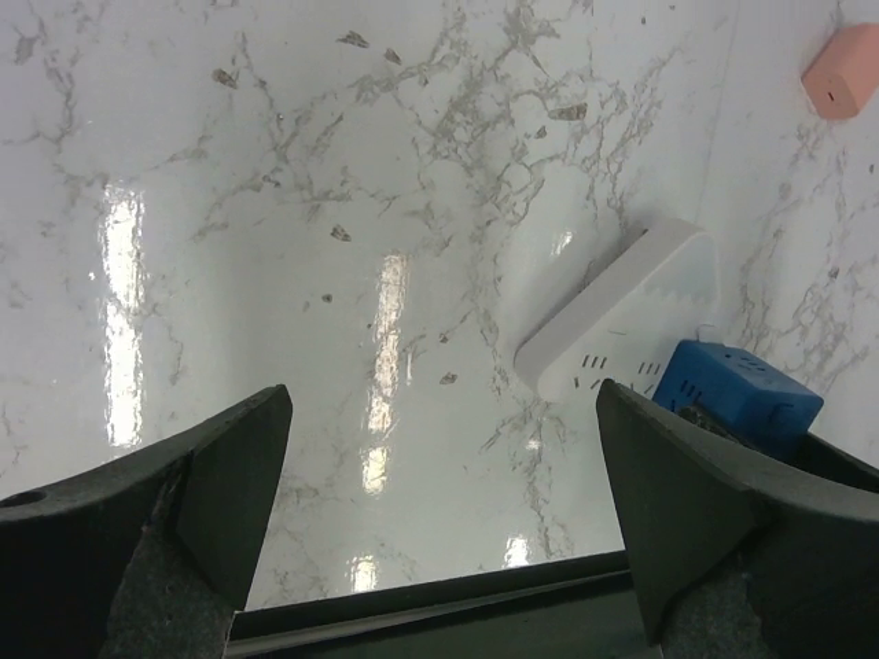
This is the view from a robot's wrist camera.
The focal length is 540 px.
> gap between jaw tips and the white power strip?
18.5 cm
> The pink block — how far ahead of the fingertips along the approach axis?
26.8 cm
> For the pink block, what's the left/right correction for the gripper?
right 26.1 cm
